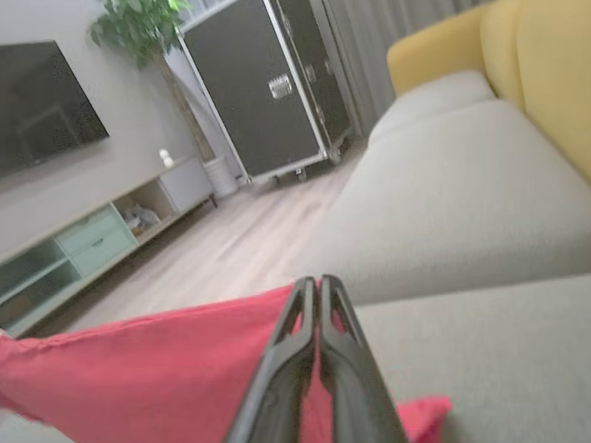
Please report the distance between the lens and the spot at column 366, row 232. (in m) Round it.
0.7 m.
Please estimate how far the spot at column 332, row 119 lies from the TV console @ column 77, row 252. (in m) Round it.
2.0 m.
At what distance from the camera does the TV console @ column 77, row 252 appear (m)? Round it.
2.2 m.
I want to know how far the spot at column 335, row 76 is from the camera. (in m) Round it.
3.4 m.
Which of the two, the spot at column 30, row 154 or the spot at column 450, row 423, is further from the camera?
The spot at column 30, row 154.
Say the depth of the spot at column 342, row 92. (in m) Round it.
3.5 m.
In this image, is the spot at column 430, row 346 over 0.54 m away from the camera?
No.
